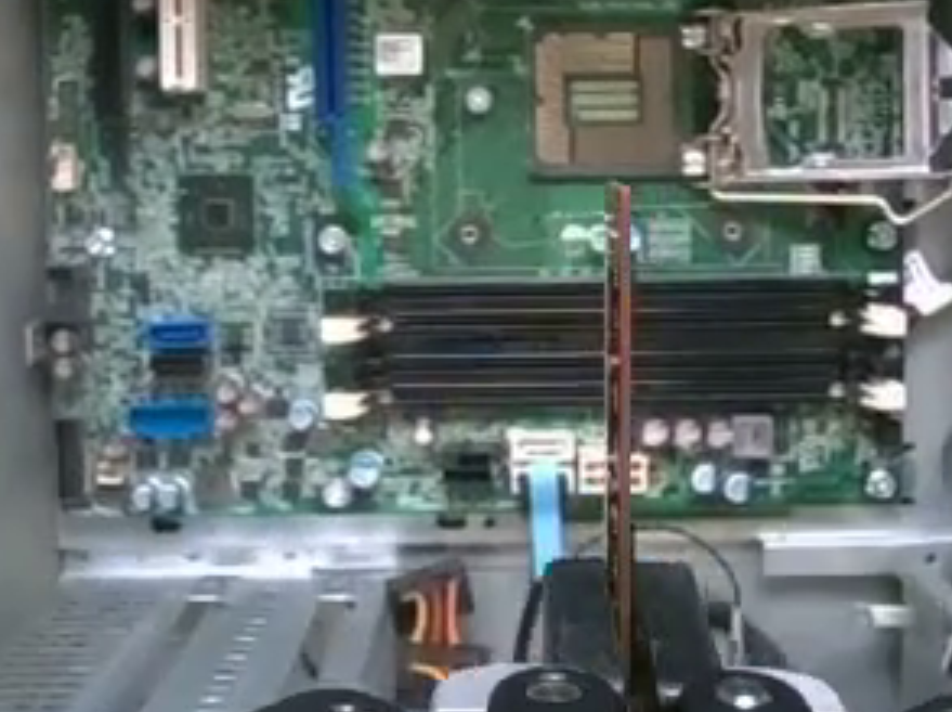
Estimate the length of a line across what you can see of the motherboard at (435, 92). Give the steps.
True span ≈ 24.6 cm
Edges: (46, 89), (933, 98)
Span in pixels = sqrt((933 - 46)^2 + (98 - 89)^2) = 887 px
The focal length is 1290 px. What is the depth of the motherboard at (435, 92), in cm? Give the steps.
Depth = focal length * true span / span in pixels = 1290 * 24.6 / 887 = 35.8 cm
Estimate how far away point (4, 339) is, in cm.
33.7
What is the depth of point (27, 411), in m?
0.353
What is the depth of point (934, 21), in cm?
36.7
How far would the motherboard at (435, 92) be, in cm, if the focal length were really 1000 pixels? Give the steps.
Depth = focal length * true span / span in pixels = 1000 * 24.6 / 887 = 27.7 cm
